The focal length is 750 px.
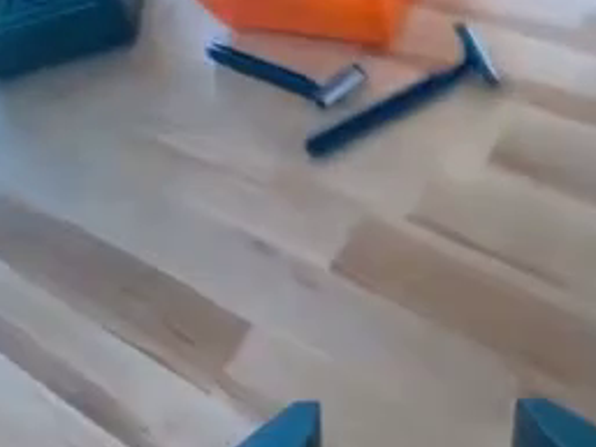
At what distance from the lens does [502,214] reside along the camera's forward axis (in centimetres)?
38.3

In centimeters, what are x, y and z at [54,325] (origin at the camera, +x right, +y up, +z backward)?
(-14.1, -6.0, -44.5)

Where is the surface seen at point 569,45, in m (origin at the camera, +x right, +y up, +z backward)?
(0.153, 0.100, -0.423)

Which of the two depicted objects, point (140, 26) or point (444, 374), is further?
point (140, 26)

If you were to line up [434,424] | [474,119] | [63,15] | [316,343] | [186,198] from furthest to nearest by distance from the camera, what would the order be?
[63,15]
[186,198]
[474,119]
[316,343]
[434,424]

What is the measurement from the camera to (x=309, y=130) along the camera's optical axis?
1.496 feet

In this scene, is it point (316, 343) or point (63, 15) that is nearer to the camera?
point (316, 343)

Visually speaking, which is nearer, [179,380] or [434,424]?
[434,424]

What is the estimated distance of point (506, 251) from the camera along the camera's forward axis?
0.372m

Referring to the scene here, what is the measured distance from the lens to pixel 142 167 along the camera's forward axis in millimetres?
486

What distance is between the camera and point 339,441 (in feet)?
1.149

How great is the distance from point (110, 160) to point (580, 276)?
0.302 m

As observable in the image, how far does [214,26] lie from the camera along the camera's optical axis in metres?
0.530

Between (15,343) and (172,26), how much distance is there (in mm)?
243

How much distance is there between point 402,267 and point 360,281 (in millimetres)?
23

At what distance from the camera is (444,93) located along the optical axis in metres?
0.436

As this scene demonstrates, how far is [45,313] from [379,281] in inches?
8.00

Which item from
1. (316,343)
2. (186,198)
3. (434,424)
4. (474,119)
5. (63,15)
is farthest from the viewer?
(63,15)

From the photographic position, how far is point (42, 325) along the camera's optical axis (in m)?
0.449

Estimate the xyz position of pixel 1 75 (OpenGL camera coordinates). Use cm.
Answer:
(-21.2, 10.5, -57.1)

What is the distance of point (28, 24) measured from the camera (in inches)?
20.71

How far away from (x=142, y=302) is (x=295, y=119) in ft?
0.465

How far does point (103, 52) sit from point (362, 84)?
20.5 cm
